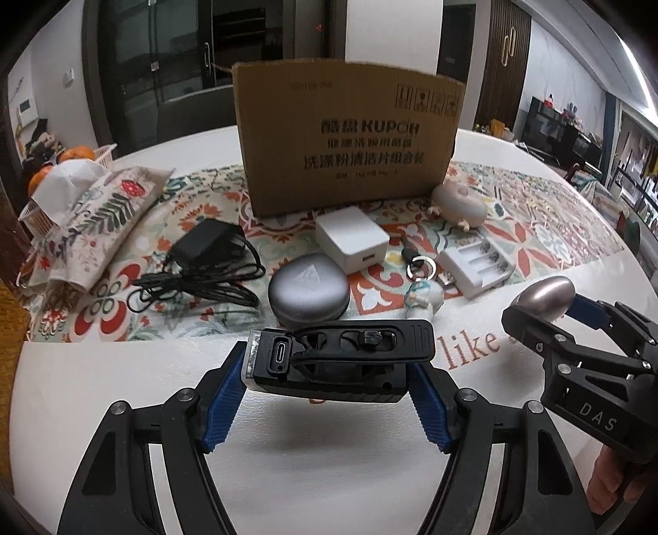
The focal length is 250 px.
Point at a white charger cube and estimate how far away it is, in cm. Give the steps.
Pixel: (353, 240)
Edge pixels: (326, 213), (376, 263)
Size in pixels = √((376 − 326)² + (263 − 213)²) = 71 px
Actual size ≈ 6.0 cm
Depth = focal length × actual size ÷ size in pixels = 250 × 6.0 ÷ 71 = 21.1 cm
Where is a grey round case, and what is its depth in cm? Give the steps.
Pixel: (309, 287)
Edge pixels: (269, 300), (347, 280)
Size in pixels = √((347 − 269)² + (300 − 280)²) = 81 px
Actual size ≈ 5.2 cm
Depth = focal length × actual size ÷ size in pixels = 250 × 5.2 ÷ 81 = 16.0 cm
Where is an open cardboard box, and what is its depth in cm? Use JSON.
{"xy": [350, 140], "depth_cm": 20.0}
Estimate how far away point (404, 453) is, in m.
0.113
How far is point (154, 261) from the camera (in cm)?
20.4
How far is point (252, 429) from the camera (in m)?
0.121
